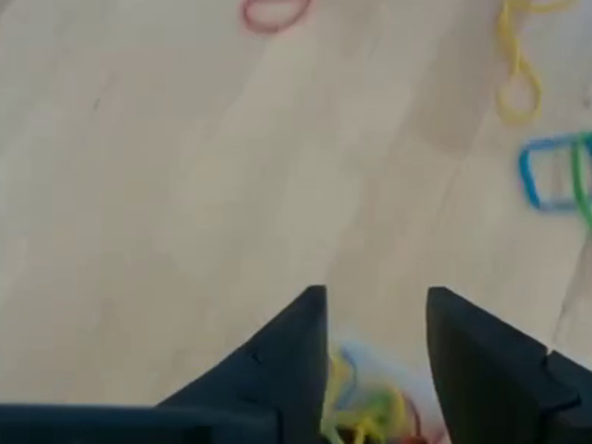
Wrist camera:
What distance is the spot at pixel <441, 162> from the camera at in cm? Roughly is fine.
Around 30 centimeters.

What is the distance between the camera and the spot at pixel <113, 190> in cm? Roughly is fine.
Around 27 centimeters.

Find the distance between the bin at <361, 425> and the camera. Give it in cm. Roughly is fine.
Around 23 centimeters.

What's the range from the camera to the spot at pixel <28, 302> in cm? Roughly is fine.
Around 25 centimeters.

How much distance separates the camera from the spot at pixel <437, 175> in cm? Roughly is fine.
Around 29 centimeters.

Which has the larger depth value, the spot at pixel <323, 107> or the spot at pixel <86, 338>?
The spot at pixel <323, 107>.

From where this photo was taken, how far away is the spot at pixel <108, 267> in cm? Roughly is fine.
Around 26 centimeters.

